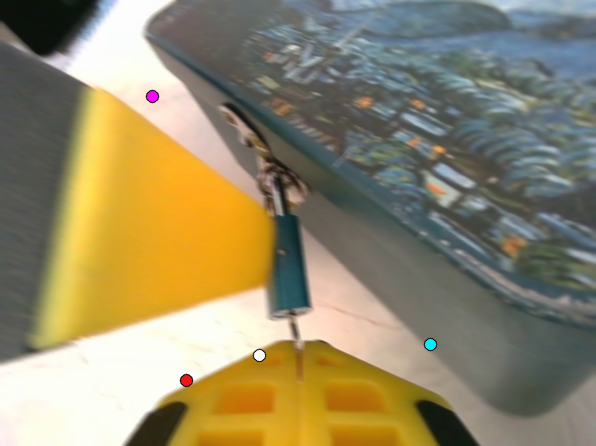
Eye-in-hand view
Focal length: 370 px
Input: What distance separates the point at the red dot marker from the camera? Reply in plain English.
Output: It's about 0.182 m away.
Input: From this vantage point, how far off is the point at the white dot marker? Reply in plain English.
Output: It's 0.083 m away.
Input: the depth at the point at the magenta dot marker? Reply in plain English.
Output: I'd estimate 0.333 m.
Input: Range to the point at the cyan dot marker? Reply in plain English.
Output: About 0.126 m.
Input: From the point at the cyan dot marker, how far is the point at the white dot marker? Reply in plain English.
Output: About 0.071 m.
